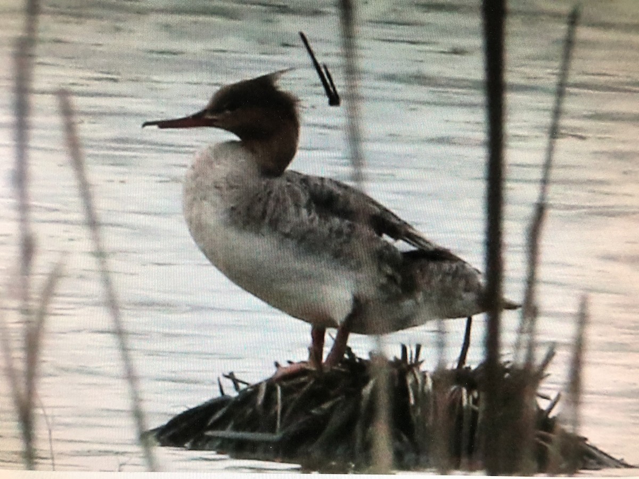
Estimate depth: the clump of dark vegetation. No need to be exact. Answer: Approximately 43 in
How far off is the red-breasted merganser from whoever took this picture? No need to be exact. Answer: Approximately 43 in
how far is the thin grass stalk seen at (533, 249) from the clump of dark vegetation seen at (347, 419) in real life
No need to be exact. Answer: Approximately 9 in
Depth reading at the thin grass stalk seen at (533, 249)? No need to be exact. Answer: Approximately 43 in
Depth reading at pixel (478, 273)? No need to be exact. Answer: Approximately 43 in
